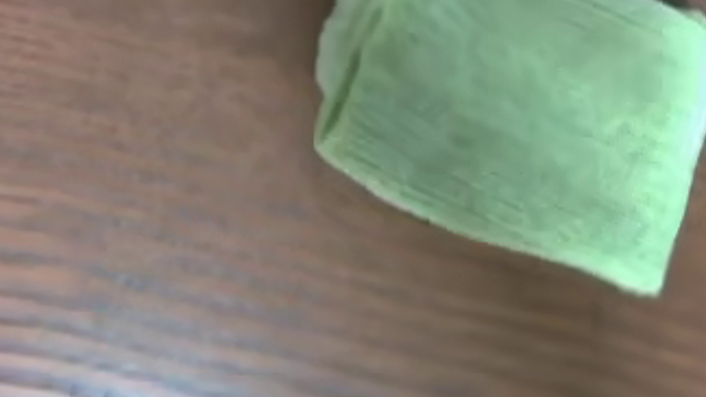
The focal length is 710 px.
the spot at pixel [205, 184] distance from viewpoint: 0.278 meters.
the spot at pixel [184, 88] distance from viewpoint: 0.280 meters.
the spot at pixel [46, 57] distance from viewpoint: 0.276 meters.
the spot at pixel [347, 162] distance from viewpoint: 0.233 meters.
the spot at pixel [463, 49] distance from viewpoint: 0.245 meters.
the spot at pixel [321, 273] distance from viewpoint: 0.279 meters.
